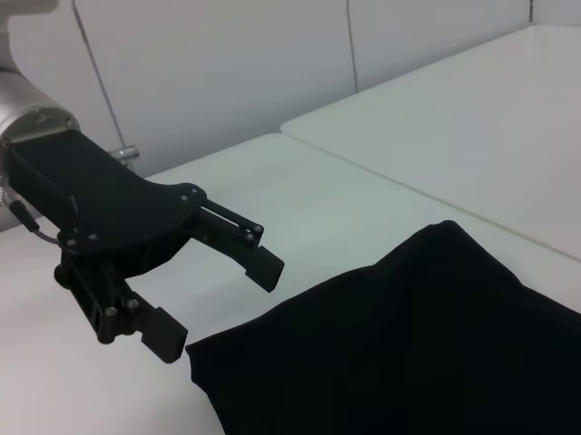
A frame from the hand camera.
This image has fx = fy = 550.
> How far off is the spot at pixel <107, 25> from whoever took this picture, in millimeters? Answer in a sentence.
The spot at pixel <107, 25> sits 728 millimeters from the camera.
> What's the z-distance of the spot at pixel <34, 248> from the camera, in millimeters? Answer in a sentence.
The spot at pixel <34, 248> is at a depth of 632 millimeters.
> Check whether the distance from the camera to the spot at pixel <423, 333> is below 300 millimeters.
No
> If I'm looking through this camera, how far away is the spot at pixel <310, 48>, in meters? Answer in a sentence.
Seen from the camera, the spot at pixel <310, 48> lies at a depth of 0.864 meters.
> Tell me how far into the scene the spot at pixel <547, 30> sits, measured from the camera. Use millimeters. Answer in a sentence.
Measured from the camera, the spot at pixel <547, 30> is 982 millimeters away.
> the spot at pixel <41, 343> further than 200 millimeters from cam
Yes
